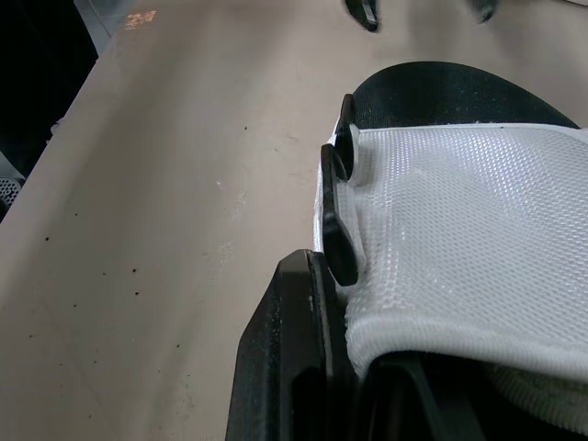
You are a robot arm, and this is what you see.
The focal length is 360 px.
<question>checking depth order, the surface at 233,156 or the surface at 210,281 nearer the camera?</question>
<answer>surface at 210,281</answer>
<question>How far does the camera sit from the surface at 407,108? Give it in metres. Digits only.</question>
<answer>0.124</answer>
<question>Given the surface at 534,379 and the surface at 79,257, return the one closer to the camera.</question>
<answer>surface at 534,379</answer>
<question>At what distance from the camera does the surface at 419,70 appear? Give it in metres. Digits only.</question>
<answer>0.130</answer>
